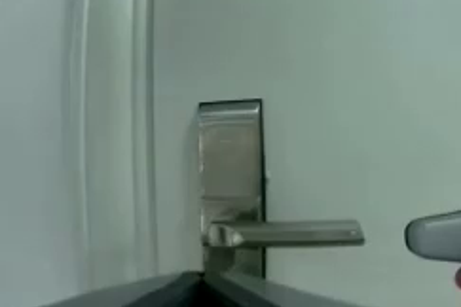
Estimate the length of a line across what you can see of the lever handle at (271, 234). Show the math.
Physical size ≈ 13.3 cm
Endpoints: (203, 235), (363, 233)
Size in the image = √((363 - 203)² + (235 - 233)²) = 160 px
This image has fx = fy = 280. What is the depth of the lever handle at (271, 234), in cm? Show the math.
Depth = focal length × physical size / size in the image = 280 × 13.3 / 160 = 23.3 cm
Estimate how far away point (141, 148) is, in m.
0.335
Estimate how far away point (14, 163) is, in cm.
41.5
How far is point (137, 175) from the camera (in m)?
0.334
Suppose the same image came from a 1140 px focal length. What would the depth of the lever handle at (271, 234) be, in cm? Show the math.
Depth = focal length × physical size / size in the image = 1140 × 13.3 / 160 = 94.8 cm
